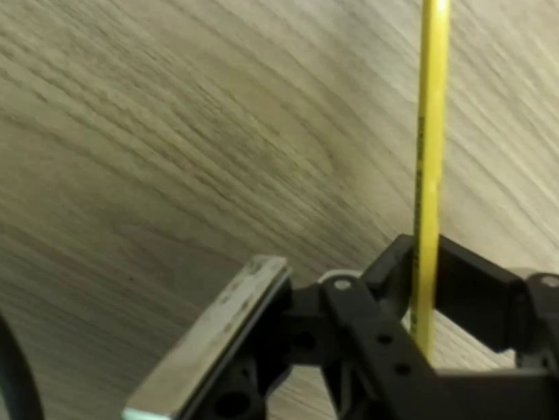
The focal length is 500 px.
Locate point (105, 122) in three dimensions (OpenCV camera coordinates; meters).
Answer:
(-0.061, -0.031, 0.187)

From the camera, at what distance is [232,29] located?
0.176 meters

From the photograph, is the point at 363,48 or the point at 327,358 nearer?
the point at 327,358

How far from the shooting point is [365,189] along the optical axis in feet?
0.663

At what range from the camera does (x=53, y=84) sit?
18.1 centimetres

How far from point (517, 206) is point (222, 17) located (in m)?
0.144

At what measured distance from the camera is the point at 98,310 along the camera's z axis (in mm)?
217

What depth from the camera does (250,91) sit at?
7.27 inches

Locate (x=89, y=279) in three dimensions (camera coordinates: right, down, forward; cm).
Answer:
(-7.6, 2.8, 21.1)

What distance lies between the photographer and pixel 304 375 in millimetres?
125

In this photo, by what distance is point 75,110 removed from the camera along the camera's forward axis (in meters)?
0.184

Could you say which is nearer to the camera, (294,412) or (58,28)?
(294,412)

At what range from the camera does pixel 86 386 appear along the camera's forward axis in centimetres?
23.2

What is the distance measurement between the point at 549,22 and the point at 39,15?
179mm

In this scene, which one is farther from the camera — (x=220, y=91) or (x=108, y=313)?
(x=108, y=313)

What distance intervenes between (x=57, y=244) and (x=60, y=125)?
0.156 ft

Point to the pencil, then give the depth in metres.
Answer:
[433, 99], 0.135 metres

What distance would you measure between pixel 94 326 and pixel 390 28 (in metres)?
0.169
